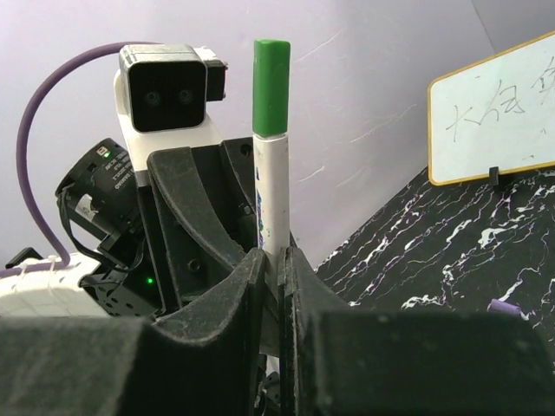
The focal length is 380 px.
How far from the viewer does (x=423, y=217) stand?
65.6cm

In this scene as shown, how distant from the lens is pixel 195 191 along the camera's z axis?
187mm

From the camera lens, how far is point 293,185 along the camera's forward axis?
2.432 ft

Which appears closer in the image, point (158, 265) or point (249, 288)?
point (249, 288)

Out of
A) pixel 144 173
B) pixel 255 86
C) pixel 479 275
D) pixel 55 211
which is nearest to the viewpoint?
pixel 255 86

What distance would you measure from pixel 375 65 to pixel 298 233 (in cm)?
36.3

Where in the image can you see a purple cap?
(501,305)

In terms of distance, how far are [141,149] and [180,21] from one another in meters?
0.502

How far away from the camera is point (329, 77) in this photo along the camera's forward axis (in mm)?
705

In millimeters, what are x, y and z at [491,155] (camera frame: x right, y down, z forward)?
(342, -84, 586)

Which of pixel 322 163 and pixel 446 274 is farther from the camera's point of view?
pixel 322 163

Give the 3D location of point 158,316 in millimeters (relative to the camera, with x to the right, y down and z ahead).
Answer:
(-96, 88, 305)

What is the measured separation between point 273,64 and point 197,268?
0.367ft

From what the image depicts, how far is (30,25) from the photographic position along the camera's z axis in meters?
0.579

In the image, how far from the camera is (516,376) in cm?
3.0

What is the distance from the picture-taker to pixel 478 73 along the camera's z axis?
0.628m

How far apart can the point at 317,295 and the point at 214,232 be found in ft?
0.299

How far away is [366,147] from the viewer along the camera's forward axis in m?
0.759
